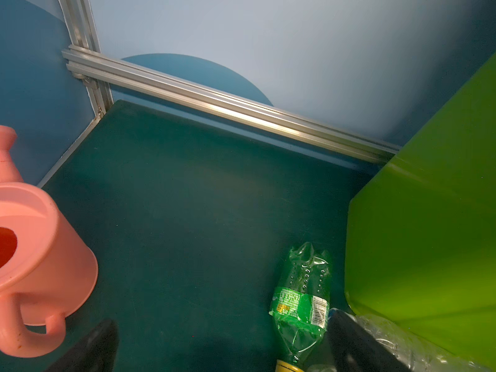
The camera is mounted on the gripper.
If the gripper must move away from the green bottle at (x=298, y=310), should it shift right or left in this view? Left.
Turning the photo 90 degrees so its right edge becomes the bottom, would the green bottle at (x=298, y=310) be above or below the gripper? Below.
